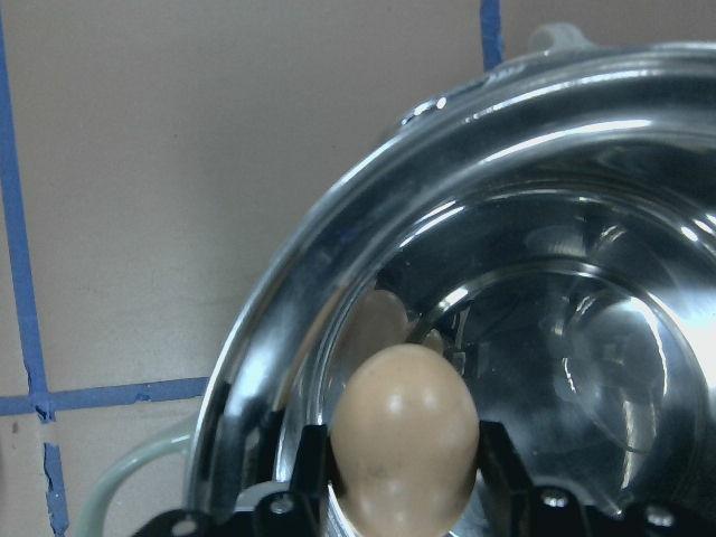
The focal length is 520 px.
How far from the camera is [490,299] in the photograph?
0.218m

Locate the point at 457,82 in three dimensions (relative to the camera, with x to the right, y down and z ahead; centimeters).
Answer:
(4.7, -9.2, 25.6)

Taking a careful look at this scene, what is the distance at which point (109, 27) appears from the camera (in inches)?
10.19

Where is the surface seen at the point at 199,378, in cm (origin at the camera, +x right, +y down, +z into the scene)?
(-8.4, 5.7, 26.5)

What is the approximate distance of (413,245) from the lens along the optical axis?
0.630ft

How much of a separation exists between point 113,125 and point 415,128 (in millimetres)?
187

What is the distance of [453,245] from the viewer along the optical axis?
201mm

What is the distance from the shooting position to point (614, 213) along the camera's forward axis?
19.1cm

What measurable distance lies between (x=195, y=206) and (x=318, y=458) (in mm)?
167

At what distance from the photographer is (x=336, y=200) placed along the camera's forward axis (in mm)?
141

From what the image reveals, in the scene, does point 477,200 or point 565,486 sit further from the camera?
point 477,200

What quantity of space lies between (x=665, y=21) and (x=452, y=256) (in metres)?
0.170

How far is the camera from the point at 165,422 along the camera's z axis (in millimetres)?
266

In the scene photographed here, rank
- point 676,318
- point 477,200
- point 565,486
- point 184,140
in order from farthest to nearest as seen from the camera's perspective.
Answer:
1. point 184,140
2. point 676,318
3. point 477,200
4. point 565,486

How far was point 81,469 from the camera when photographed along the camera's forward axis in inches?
10.54

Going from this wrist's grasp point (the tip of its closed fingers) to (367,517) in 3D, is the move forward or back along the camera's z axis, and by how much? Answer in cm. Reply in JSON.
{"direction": "back", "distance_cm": 2.1}

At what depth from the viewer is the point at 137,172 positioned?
0.857ft

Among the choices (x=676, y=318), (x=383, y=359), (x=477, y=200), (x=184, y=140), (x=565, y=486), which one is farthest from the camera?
(x=184, y=140)

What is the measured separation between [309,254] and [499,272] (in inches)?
3.99

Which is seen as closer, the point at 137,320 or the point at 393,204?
the point at 393,204

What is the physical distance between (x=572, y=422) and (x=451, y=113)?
0.490 ft

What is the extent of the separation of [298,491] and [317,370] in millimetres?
62

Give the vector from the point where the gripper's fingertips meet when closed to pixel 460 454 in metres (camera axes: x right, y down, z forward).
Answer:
(0.014, -0.008, -0.021)

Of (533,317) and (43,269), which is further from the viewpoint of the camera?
(43,269)

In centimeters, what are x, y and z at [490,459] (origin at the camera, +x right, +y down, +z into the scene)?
(3.3, 5.0, 13.4)

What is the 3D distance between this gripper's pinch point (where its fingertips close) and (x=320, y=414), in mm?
39

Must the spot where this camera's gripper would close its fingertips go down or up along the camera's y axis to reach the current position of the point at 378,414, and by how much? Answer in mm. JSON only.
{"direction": "up", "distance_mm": 19}
